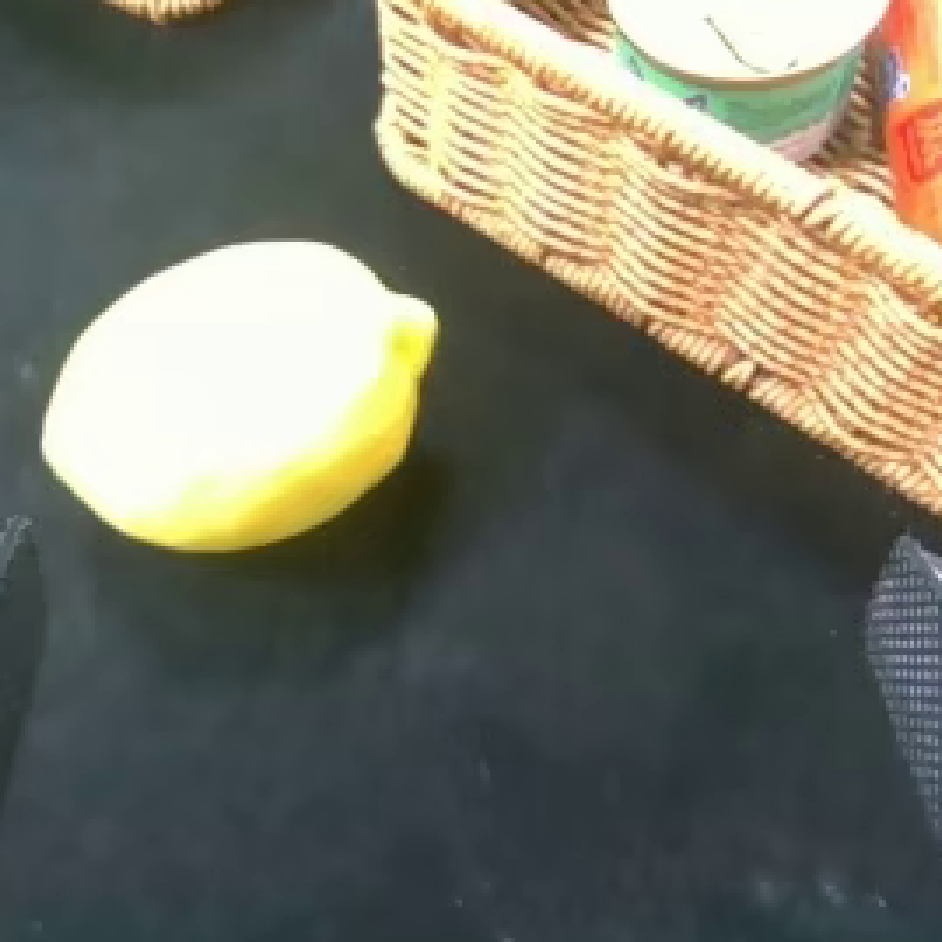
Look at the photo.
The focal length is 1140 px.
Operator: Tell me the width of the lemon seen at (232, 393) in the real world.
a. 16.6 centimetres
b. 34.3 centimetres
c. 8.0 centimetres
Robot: c
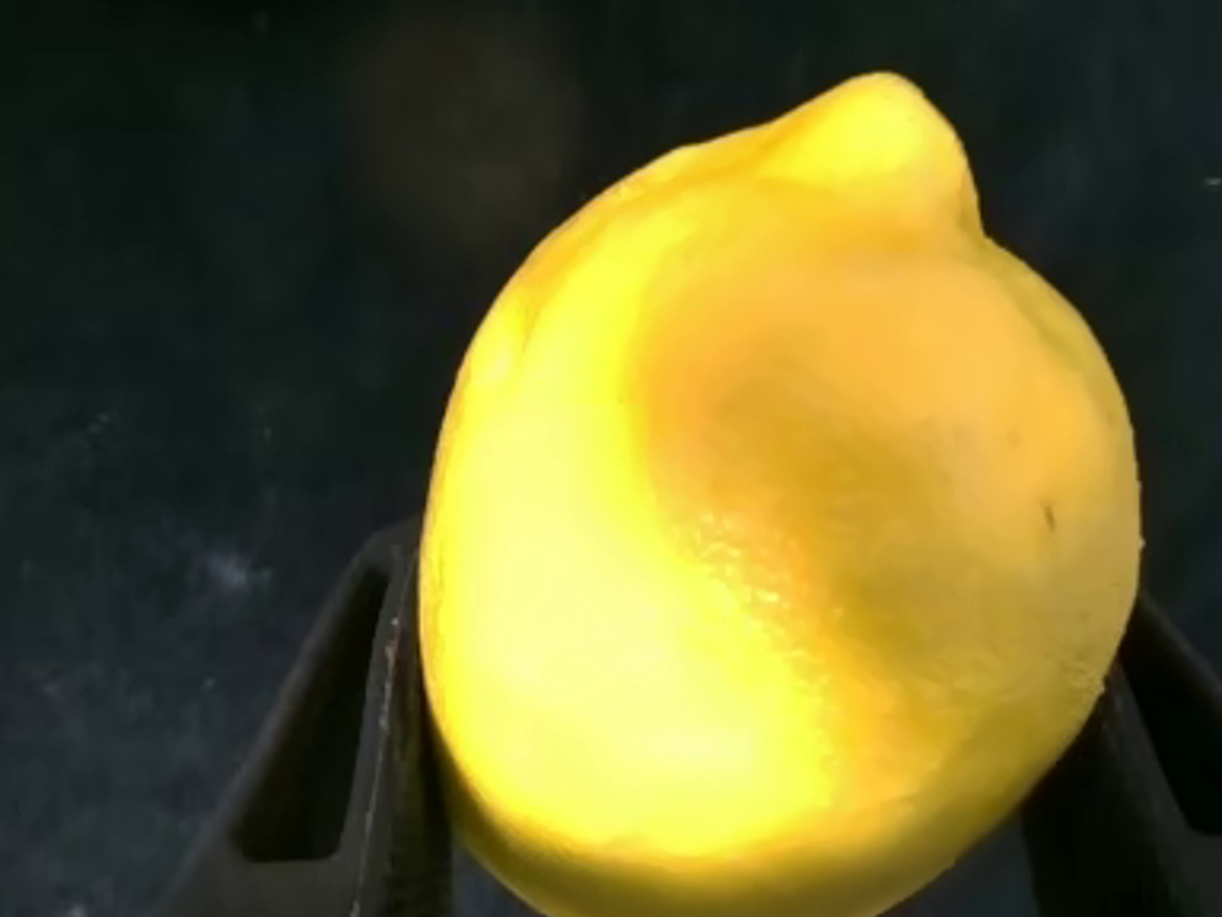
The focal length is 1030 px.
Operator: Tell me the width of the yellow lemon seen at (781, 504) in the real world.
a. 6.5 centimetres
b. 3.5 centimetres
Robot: a
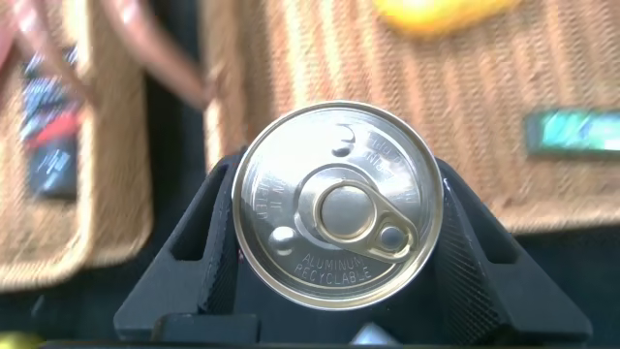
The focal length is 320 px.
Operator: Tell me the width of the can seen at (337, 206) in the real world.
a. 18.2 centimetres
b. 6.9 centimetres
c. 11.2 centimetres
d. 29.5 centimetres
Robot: b
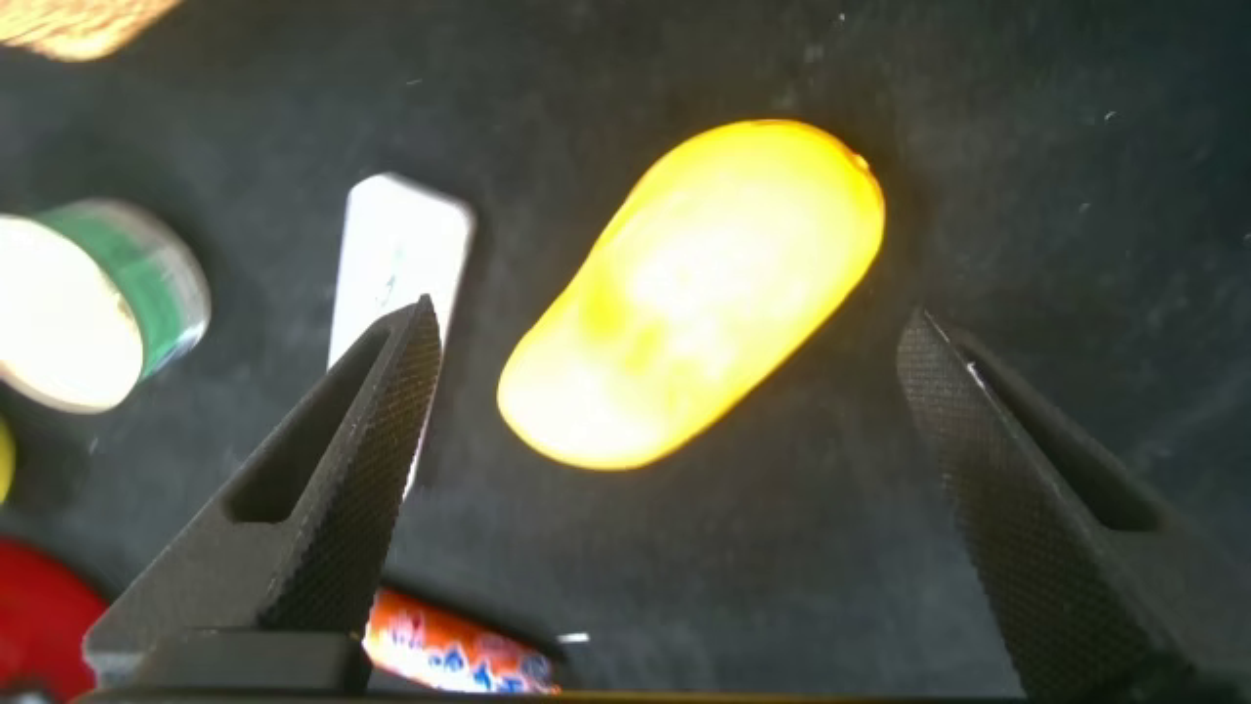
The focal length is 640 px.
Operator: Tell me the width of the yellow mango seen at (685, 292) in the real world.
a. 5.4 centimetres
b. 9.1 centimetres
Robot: a
